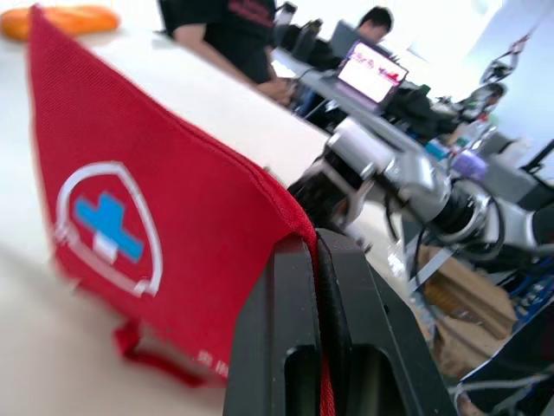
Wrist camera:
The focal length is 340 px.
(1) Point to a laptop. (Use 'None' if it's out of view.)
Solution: [375, 74]
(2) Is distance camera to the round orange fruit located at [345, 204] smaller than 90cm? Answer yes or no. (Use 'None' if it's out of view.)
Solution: None
